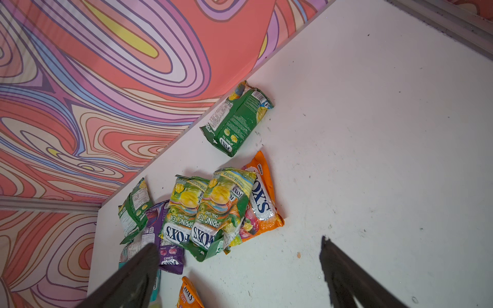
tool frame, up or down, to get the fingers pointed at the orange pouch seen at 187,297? Down
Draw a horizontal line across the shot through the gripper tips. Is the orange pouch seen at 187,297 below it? Yes
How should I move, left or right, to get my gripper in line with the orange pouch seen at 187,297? Left
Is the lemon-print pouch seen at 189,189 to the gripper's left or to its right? Left
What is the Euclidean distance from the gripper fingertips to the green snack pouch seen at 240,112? About 32.4 centimeters
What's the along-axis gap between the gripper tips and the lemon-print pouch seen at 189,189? About 27.3 centimeters
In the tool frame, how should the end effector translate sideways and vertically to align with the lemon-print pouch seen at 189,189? Left 12.1 centimeters and down 17.0 centimeters
